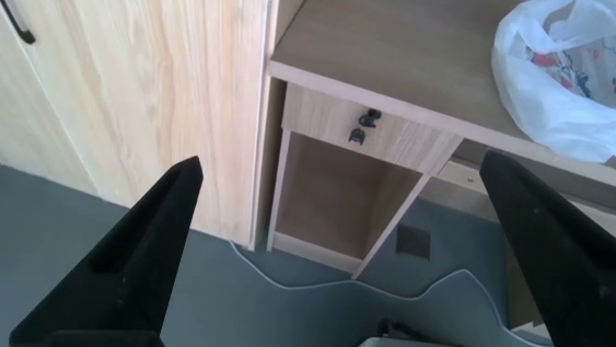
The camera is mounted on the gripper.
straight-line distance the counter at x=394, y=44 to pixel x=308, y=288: 73 cm
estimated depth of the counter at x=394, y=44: 63 cm
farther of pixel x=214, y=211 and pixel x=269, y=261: pixel x=269, y=261
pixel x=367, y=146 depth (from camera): 64 cm
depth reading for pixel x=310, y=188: 112 cm
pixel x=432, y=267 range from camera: 116 cm
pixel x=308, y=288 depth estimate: 106 cm
